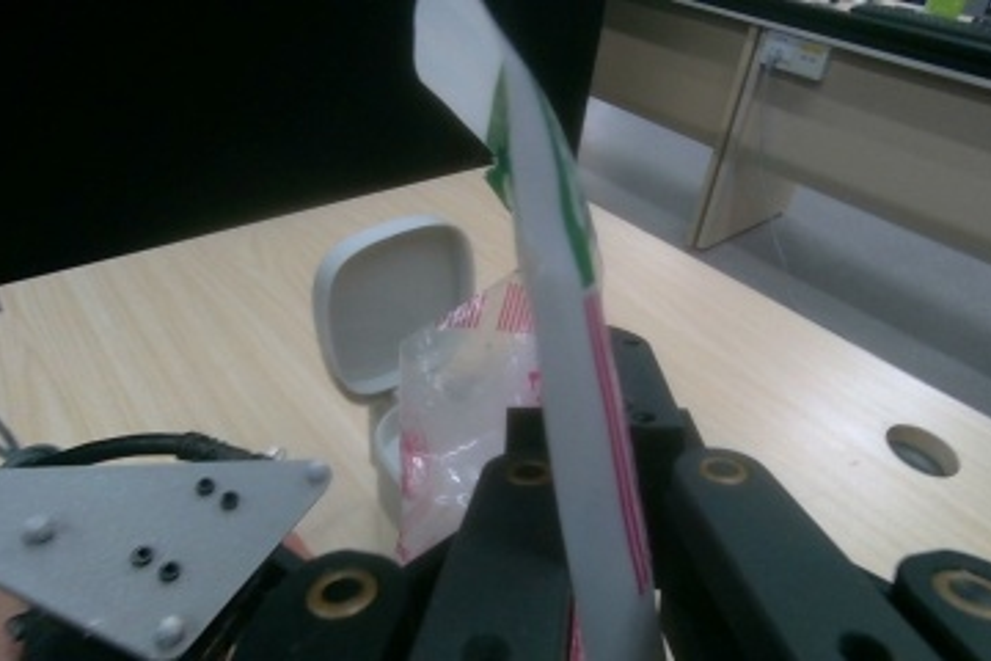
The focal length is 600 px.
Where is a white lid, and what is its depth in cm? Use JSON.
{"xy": [395, 276], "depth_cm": 24.7}
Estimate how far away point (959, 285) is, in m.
2.043
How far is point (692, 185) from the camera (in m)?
2.326
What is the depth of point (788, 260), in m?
2.040
